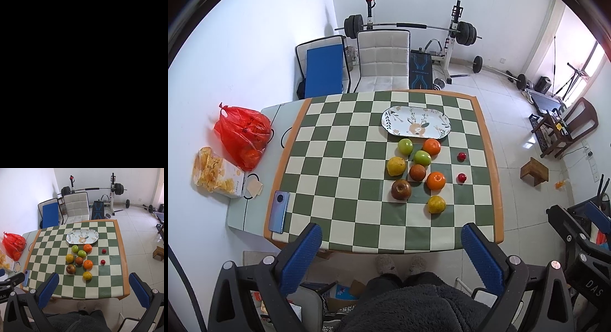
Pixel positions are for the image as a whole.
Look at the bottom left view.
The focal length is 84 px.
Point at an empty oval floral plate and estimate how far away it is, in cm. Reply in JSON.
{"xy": [71, 237], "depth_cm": 70.8}
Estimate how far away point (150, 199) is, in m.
1.97
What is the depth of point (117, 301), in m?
0.98
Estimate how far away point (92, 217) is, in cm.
176.9
